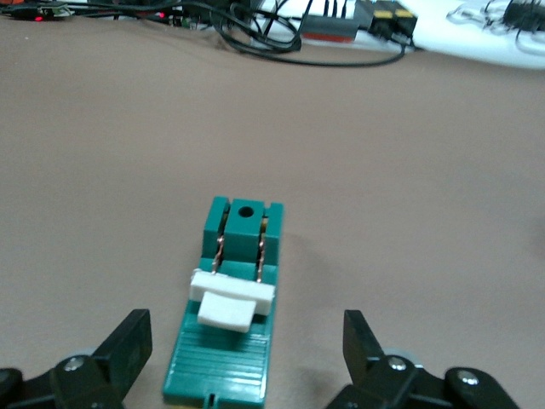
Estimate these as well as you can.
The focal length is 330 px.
Query: depth of the spot at pixel x=102, y=106
Result: The spot at pixel x=102, y=106 lies at roughly 13.7 inches from the camera.
Query: How far away does the spot at pixel x=470, y=257 sit from the point where this was shot?
Result: The spot at pixel x=470, y=257 sits 9.1 inches from the camera.
Query: Give the depth of the spot at pixel x=34, y=305 relative to the camera.
Result: The distance between the camera and the spot at pixel x=34, y=305 comes out to 7.4 inches.
Query: For this image, determine the depth of the spot at pixel x=296, y=93.
Result: The distance between the camera and the spot at pixel x=296, y=93 comes out to 15.6 inches.
Query: The spot at pixel x=199, y=279 — depth?
Result: From where the picture was taken, the spot at pixel x=199, y=279 is about 5.9 inches away.
Query: What is the distance between the spot at pixel x=296, y=93 and the spot at pixel x=199, y=279, measured point to point?
Result: Measured point to point, the spot at pixel x=296, y=93 and the spot at pixel x=199, y=279 are 12.0 inches apart.
